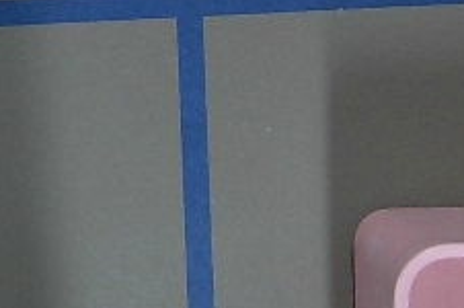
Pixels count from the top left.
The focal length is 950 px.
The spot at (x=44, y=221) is 0.0 cm above the table.
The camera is 36.0 cm above the table.
